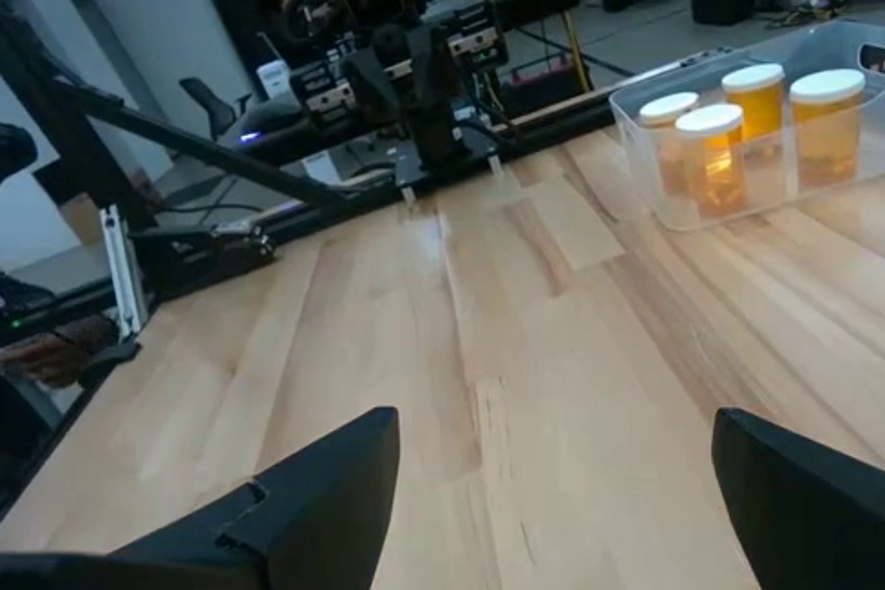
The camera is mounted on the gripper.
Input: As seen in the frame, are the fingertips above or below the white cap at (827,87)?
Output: In the frame, the fingertips are below the white cap at (827,87).
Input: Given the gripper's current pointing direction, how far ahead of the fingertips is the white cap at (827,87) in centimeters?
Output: Looking down the gripper's axis, the fingertips are behind the white cap at (827,87) by 32.8 centimetres.
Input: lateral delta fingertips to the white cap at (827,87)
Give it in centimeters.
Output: Measured sideways from the fingers, the position of the white cap at (827,87) is 20.3 centimetres to the right.
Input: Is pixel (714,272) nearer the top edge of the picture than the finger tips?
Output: Yes.
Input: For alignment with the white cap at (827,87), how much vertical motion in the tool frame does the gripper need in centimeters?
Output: The gripper's vertical error to the white cap at (827,87), expressed in its own frame, is 7.0 centimetres up.
